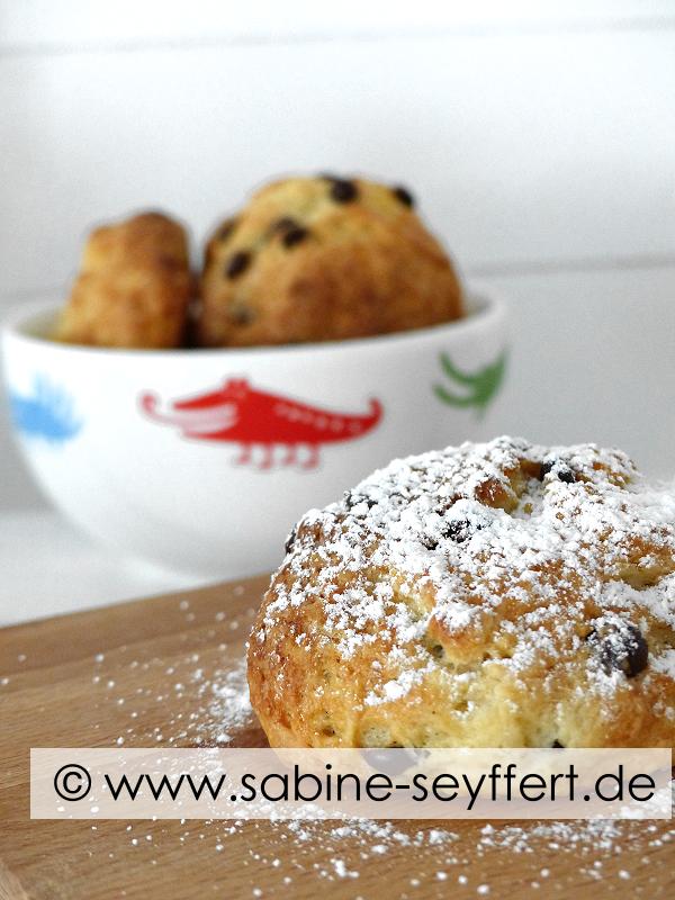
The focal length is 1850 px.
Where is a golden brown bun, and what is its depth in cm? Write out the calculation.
Position in the image: (324, 267)
Edge pixels: (203, 278), (446, 255)
Size in the image = sqrt((446 - 203)^2 + (278 - 255)^2) = 244 px
Real size ≈ 7.0 cm
Distance = focal length * real size / size in the image = 1850 * 7.0 / 244 = 53.1 cm
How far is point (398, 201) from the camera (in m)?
0.551
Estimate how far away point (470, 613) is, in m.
0.386
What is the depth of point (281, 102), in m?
0.677
